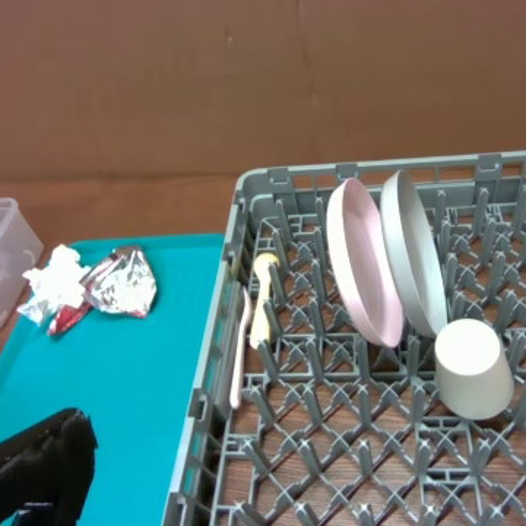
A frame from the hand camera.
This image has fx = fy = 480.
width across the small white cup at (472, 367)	68 millimetres
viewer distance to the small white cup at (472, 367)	415 millimetres
